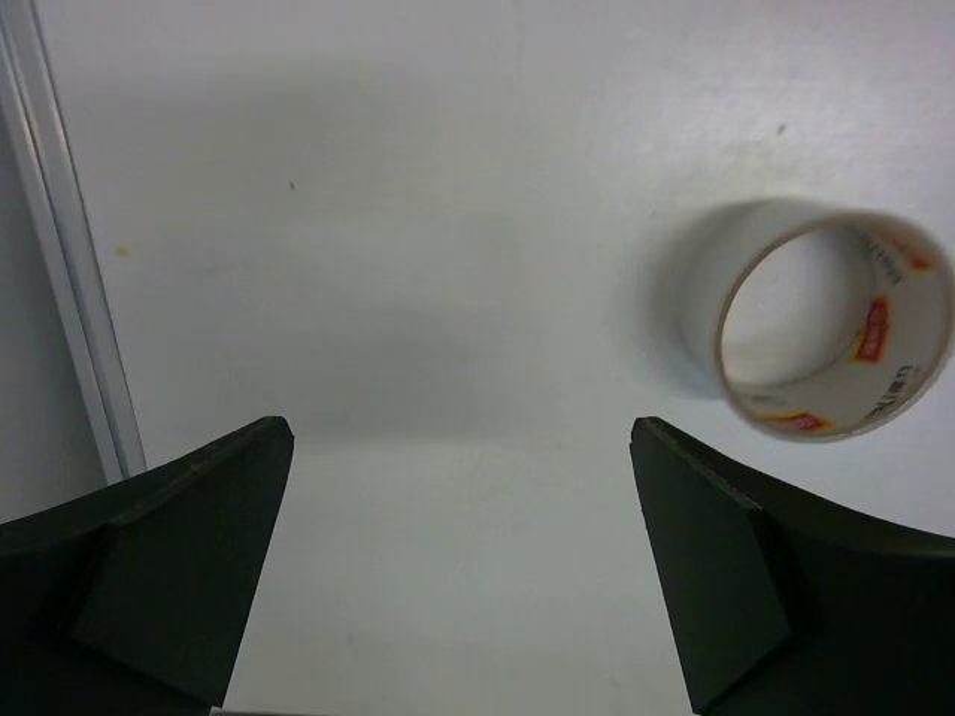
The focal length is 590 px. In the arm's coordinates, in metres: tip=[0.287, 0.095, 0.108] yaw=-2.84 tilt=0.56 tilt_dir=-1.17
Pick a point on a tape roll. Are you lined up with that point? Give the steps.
Tape roll: at (887, 361)
Where the gripper would land: (483, 323)
Error right in the image ≈ 0.157 m
Error up in the image ≈ -0.007 m
Image right, in the arm's axes = (cos(yaw), sin(yaw)) = (cos(-2.84), sin(-2.84)) = (-0.955, -0.297)
Image up, in the arm's axes = (-sin(yaw), cos(yaw)) = (0.297, -0.955)
Move = error right × image right + error up × image up = 0.157 × (-0.955, -0.297) + (-0.007) × (0.297, -0.955) = (-0.152, -0.040) m
New position = tip + move = (0.287, 0.095) + (-0.152, -0.040) = (0.135, 0.055) m
Length of the move = √((-0.152)² + (-0.040)²) = 0.157 m
Lined up (within 0.02 m)? 0.157 ≥ 0.02, so no
